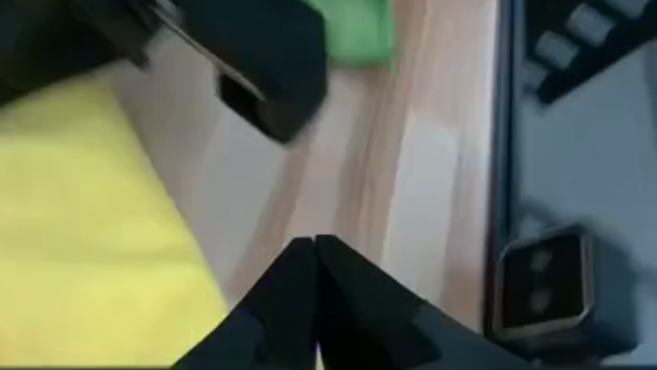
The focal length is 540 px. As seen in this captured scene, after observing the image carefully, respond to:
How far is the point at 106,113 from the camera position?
0.650 ft

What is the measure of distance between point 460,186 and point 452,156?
17mm

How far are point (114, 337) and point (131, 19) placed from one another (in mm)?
100

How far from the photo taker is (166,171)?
205 millimetres

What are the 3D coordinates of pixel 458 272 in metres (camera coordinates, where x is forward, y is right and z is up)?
(0.259, 0.059, -0.040)

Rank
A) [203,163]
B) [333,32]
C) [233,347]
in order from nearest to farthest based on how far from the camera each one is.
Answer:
[233,347], [203,163], [333,32]

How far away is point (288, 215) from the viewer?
0.740 feet

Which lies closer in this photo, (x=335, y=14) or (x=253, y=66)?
(x=253, y=66)

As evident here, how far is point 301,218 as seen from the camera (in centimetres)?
22.8

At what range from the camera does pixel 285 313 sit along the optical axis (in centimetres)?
7.1

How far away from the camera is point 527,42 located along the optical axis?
1.256 feet

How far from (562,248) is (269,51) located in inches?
6.09

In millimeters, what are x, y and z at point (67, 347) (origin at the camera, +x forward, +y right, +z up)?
(159, -80, -50)

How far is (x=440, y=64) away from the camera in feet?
1.060

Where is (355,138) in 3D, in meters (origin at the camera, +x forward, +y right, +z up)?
(0.264, 0.012, 0.023)

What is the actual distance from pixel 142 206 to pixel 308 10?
0.093 metres

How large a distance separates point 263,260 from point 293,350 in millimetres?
150

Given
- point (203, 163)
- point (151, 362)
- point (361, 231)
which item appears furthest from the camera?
point (361, 231)

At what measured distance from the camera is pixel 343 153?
0.840ft

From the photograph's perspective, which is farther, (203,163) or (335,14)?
(335,14)

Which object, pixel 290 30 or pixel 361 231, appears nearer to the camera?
pixel 290 30

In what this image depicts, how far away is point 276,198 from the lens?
8.91 inches
